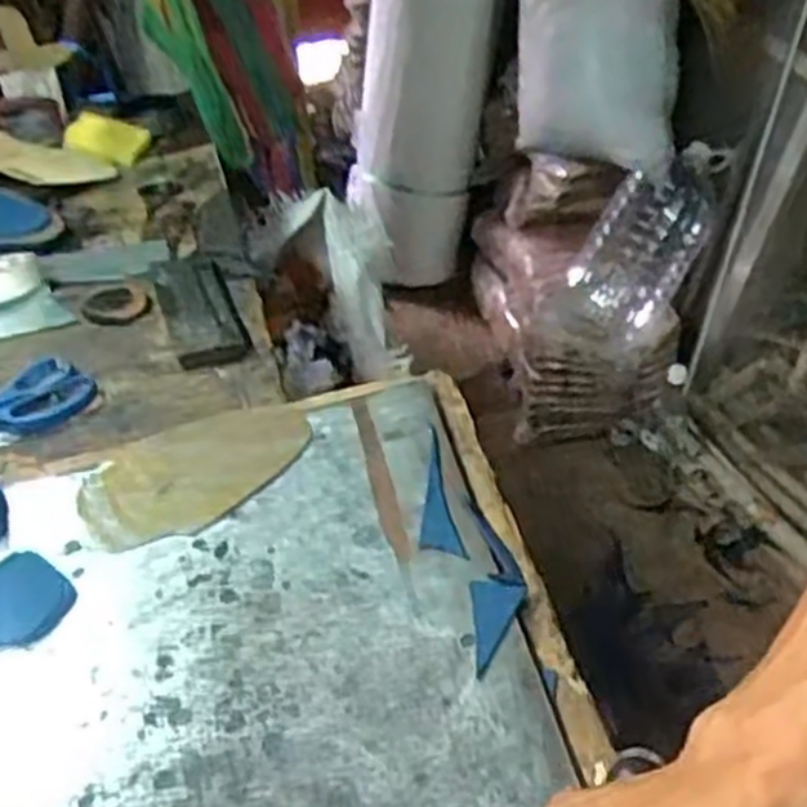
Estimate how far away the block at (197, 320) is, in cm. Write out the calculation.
Edge pixels: (183, 259), (219, 365)
Physical size ≈ 9.2 cm
Size in pixels = √((219 - 183)² + (365 - 259)²) = 112 px
Focal length ≈ 980 px
Distance = focal length × physical size / size in pixels = 980 × 9.2 / 112 = 80.5 cm
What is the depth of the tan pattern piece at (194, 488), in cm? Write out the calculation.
Edge pixels: (78, 513), (312, 435)
Physical size ≈ 15.6 cm
Size in pixels = √((312 - 78)² + (513 - 435)²) = 247 px
Distance = focal length × physical size / size in pixels = 980 × 15.6 / 247 = 61.9 cm
